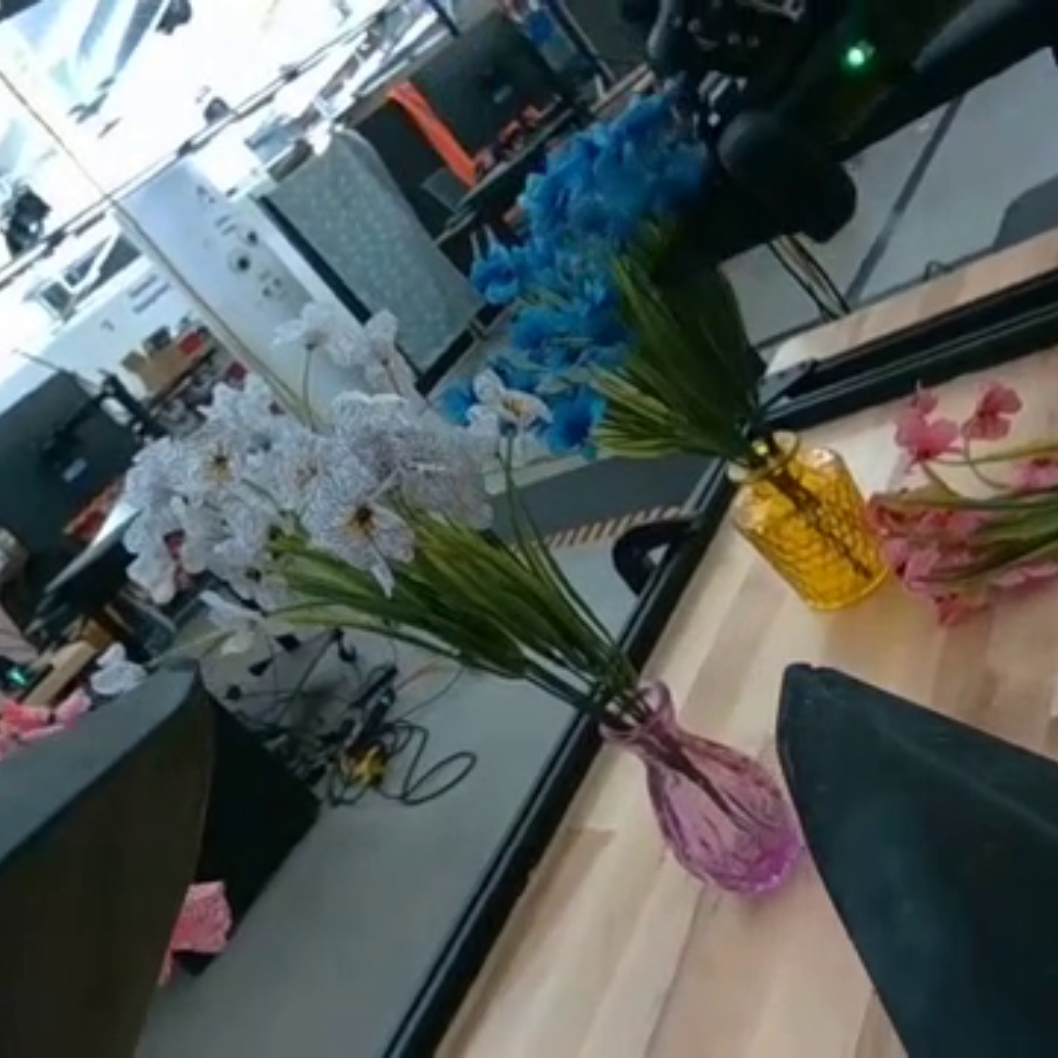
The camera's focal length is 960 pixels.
Tell me the actual length of the yellow vase. Answer in cm. Roughly 9.8 cm.
Camera-to-yellow vase range, in cm? Roughly 55.6 cm.
How much is the width of the yellow vase, in cm? Roughly 6.5 cm.
